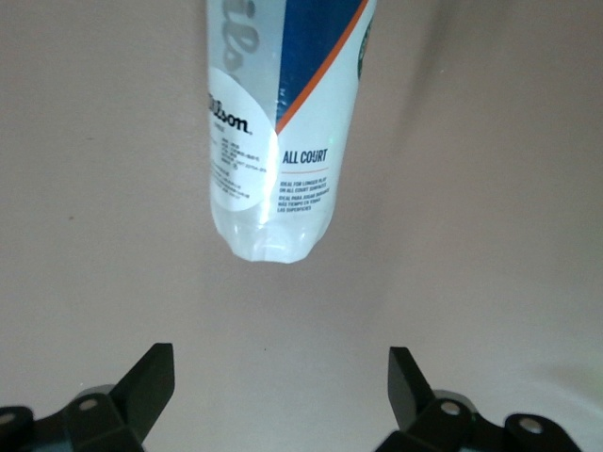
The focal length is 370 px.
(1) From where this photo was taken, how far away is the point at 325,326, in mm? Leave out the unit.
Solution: 354
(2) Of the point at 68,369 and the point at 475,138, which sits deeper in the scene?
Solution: point at 68,369
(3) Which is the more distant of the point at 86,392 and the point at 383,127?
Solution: point at 86,392
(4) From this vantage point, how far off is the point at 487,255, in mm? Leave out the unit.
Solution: 307
